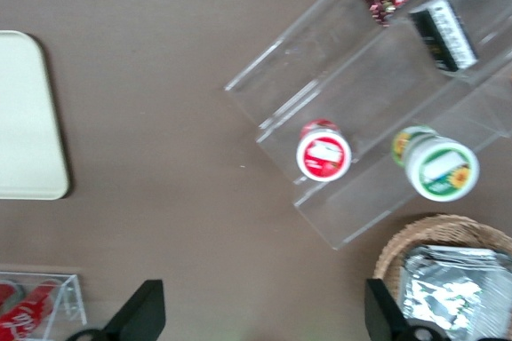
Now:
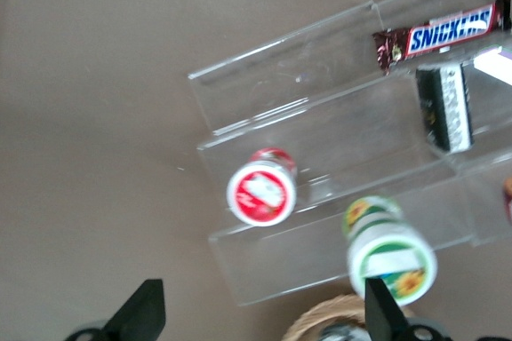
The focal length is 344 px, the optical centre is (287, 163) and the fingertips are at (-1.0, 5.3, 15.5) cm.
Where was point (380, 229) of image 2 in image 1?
[424, 144]
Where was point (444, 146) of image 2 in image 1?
[453, 66]
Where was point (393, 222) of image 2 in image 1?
[432, 137]
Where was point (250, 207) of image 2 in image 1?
[318, 168]
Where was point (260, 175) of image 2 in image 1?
[317, 141]
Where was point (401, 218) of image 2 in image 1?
[438, 134]
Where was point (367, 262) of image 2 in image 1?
[422, 171]
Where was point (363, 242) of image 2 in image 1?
[414, 158]
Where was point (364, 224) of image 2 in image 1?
[409, 147]
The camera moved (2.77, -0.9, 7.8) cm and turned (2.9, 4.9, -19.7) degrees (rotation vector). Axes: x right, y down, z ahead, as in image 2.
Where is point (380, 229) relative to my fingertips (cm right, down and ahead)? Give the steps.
In image 1: (424, 144)
Lens distortion: small
Corrected for the turn = (424, 144) rotated by (-2.9, -4.9, 19.7) degrees = (387, 202)
Disparity in y = 202 − 229 = -27 px
Pixels from centre = 202 − 163 = 39 px
Depth = (focal length × move down − pixels from centre × move ahead) ÷ disparity = (344 × (-0.9) − 39 × 7.8) ÷ (-27) = (-309.6 − 304.2) ÷ (-27) = -613.8 ÷ (-27) = 22.7 cm
Right of the camera = (x − centre x) × depth ÷ focal length = (380 − 287) × 22.7 ÷ 344 = 6.1 cm
Down from the camera = (y − centre y) × depth ÷ focal length = (229 − 163) × 22.7 ÷ 344 = 4.4 cm
From the fingertips = (right, down, depth) − fingertips = (6.1, 4.4, 22.7) − (-1.0, 5.3, 15.5) = (7.1, -0.9, 7.2) cm
Would closing now pinch that exact spot? no
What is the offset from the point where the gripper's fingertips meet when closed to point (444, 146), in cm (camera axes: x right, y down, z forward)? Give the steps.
In image 1: (453, 66)
Lens distortion: small
Corrected for the turn = (453, 66) rotated by (-2.9, -4.9, 19.7) degrees = (436, 141)
Disparity in x = 436 − 444 = -8 px, too small to triangulate
Depth by eye ≈ 30.5 cm
Right of the camera = (x − centre x) × depth ÷ focal length = (444 − 287) × 30.5 ÷ 344 = 13.9 cm
Down from the camera = (y − centre y) × depth ÷ focal length = (146 − 163) × 30.5 ÷ 344 = -1.5 cm
From the fingertips = (right, down, depth) − fingertips = (13.9, -1.5, 30.5) − (-1.0, 5.3, 15.5) = (14.9, -6.8, 15.0) cm
Would closing now pinch that exact spot? no
